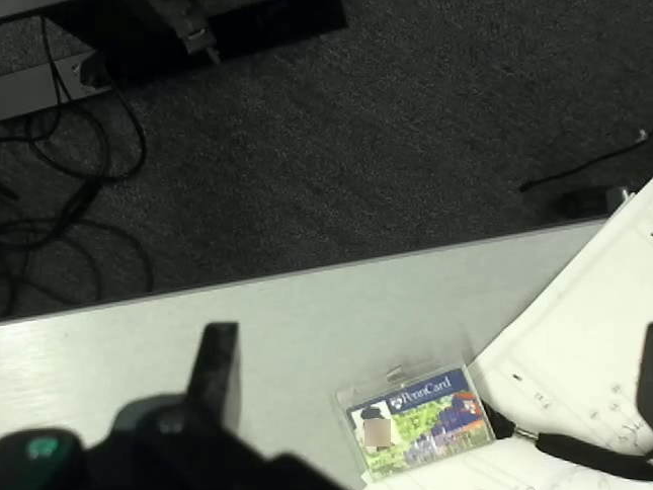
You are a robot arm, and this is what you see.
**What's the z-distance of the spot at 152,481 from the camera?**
108mm.

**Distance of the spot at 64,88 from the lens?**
1173mm.

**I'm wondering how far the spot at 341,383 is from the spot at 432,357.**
65mm.

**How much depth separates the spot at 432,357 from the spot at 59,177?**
711mm.

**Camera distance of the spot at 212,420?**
118mm.

